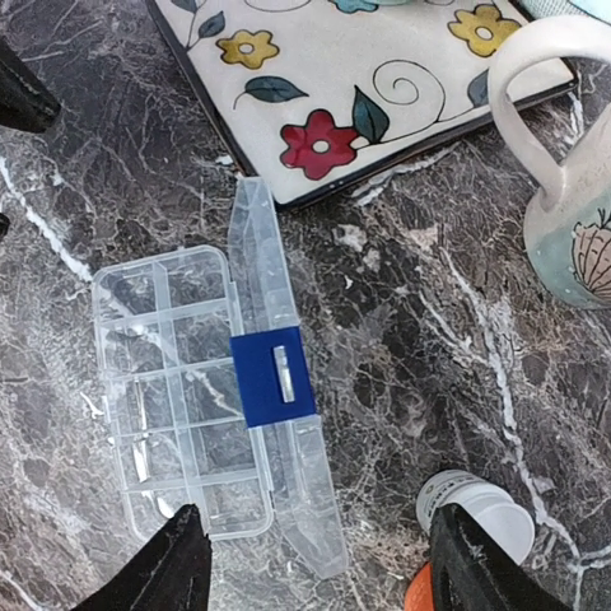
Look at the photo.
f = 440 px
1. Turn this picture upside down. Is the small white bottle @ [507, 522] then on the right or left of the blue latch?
left
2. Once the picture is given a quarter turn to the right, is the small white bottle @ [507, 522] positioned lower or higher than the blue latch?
lower
